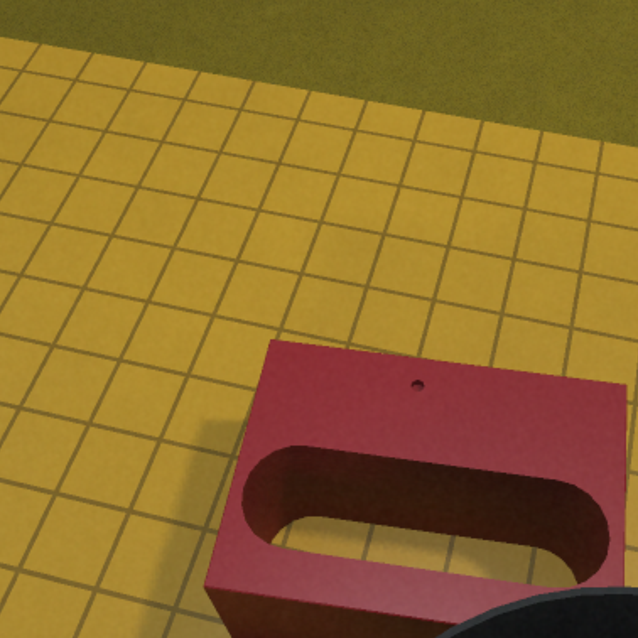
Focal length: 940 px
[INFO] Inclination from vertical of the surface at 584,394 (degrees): 90°
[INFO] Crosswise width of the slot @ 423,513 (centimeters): 4.1 cm
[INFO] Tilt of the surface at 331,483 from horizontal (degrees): 90°
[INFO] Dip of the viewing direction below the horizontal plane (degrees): 57°
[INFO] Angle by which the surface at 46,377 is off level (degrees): 0°
